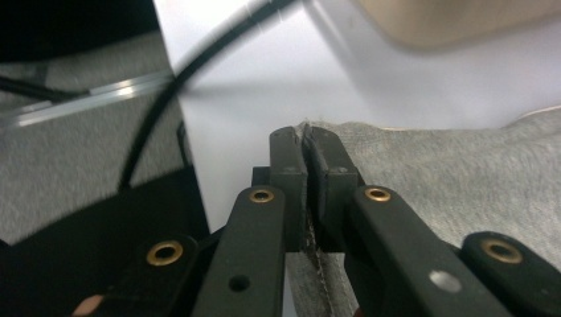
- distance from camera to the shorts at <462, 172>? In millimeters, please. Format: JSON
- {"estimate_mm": 134}
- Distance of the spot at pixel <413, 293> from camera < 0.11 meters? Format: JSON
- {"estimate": true}
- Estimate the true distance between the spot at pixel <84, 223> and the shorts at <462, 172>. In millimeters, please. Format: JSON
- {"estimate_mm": 258}
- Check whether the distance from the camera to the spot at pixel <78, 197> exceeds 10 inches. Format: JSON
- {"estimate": true}
